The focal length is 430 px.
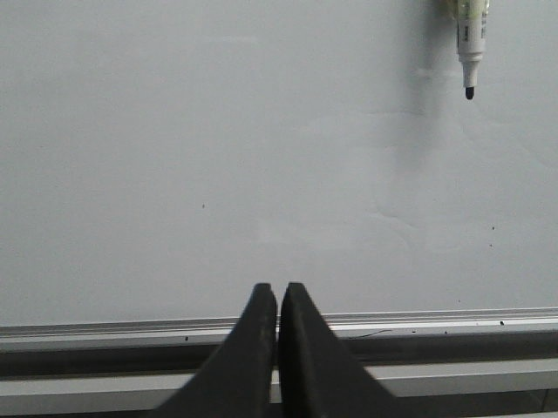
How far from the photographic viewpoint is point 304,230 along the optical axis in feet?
0.95

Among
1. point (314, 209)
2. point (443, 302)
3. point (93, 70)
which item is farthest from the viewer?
point (443, 302)

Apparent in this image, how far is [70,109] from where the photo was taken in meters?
0.26

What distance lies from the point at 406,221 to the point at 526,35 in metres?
0.13

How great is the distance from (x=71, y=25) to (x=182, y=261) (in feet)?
0.51

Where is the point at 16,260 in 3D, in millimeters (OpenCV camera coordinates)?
(-170, 45, 280)

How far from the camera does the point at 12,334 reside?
297 mm

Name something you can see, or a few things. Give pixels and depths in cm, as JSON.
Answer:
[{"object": "uncapped white marker", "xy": [471, 44], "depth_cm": 24.2}]

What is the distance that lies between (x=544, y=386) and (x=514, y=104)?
233 millimetres

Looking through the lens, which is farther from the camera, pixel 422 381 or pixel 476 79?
pixel 422 381

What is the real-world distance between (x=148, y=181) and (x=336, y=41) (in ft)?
0.47

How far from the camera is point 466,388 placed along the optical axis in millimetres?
341

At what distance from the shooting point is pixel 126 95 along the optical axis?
25.4cm

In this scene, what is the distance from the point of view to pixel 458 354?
34.4 cm

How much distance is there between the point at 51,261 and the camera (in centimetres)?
28.2

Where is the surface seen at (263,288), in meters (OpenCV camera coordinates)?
(-0.004, 0.024, 0.106)

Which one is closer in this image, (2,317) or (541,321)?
(2,317)

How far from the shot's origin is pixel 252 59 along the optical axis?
253 mm
